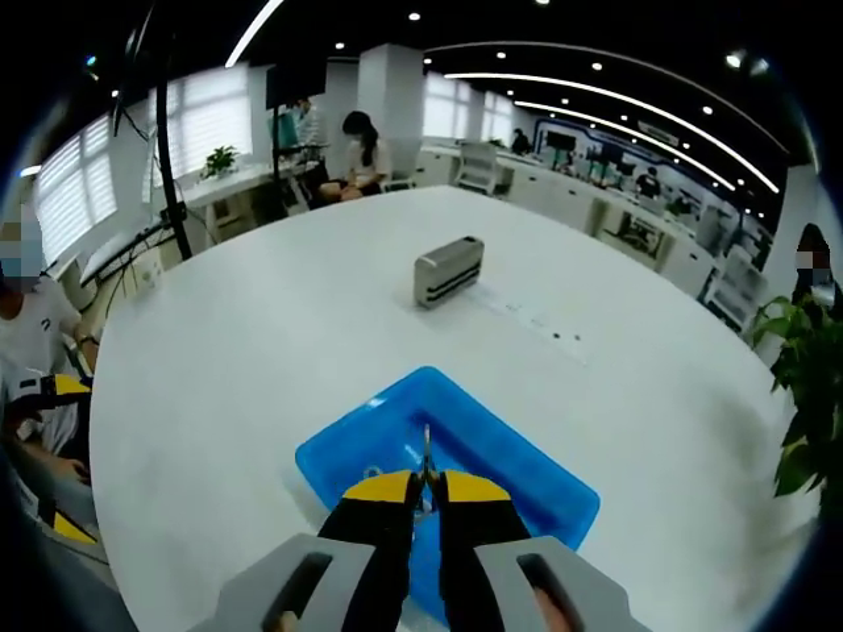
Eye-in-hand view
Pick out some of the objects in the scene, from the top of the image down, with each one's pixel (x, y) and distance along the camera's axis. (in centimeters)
black computer monitor: [555, 140]; 362.1 cm
black computer monitor: [610, 153]; 322.0 cm
green potted plant: [220, 162]; 172.5 cm
white office chair: [478, 167]; 232.1 cm
white cabinet: [432, 169]; 268.3 cm
white office chair: [398, 181]; 190.9 cm
white cabinet: [535, 192]; 206.1 cm
white cabinet: [576, 207]; 187.4 cm
silver metal box: [449, 269]; 32.9 cm
blue plastic tray: [383, 435]; 20.9 cm

